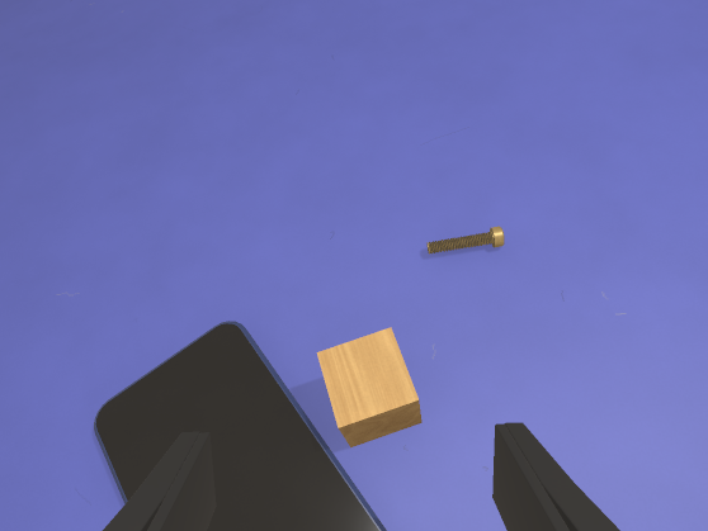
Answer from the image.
Depth to the bolt near [468, 241], please. Answer in cm. Answer in JSON.
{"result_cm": 23.3}
How much extra distance from the camera does the surface at [655, 115] have compared with the surface at [618, 460] (cm)? Answer in JSON.
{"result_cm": 8.2}
Which of these is closer to the viewer: the phone near [254, 458] or the surface at [220, 318]? Answer in JSON.
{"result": "phone near [254, 458]"}
How much distance separates the camera from the block near [369, 388] (cm)? Answer in JSON.
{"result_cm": 18.0}
Relative to the surface at [508, 287], how far back does the surface at [41, 75] sit (cm)? Answer in JSON.
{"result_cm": 14.1}
Estimate how far from the lens the surface at [636, 344] is. Answer in cm. Answer in JSON.
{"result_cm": 20.4}
